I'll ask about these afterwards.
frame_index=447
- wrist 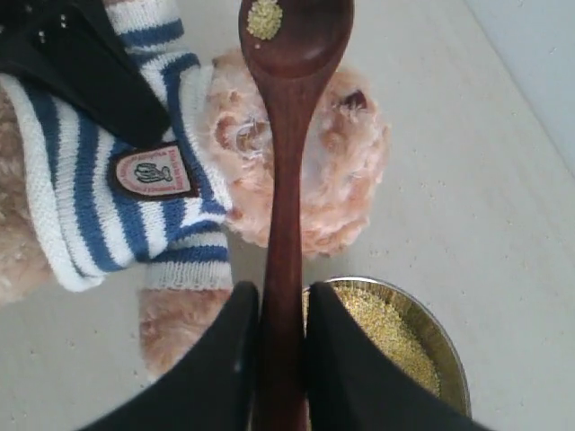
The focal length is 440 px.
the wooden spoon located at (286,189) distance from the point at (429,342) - 19.6 cm
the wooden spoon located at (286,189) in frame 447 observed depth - 11.9 cm
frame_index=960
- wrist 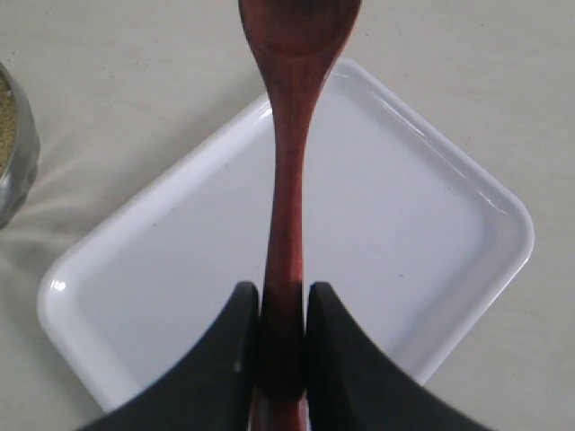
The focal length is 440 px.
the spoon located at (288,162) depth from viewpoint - 12.4 cm
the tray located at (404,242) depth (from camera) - 28.2 cm
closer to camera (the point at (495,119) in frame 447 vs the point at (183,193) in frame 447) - the point at (183,193) in frame 447
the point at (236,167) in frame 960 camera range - 29.6 cm
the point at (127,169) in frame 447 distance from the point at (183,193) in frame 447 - 2.5 cm
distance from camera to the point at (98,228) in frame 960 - 27.1 cm
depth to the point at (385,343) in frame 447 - 27.6 cm
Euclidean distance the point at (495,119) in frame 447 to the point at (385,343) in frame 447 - 26.1 cm
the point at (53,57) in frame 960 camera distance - 32.0 cm
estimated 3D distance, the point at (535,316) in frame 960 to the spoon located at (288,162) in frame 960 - 22.5 cm
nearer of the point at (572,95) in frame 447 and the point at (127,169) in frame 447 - the point at (127,169) in frame 447
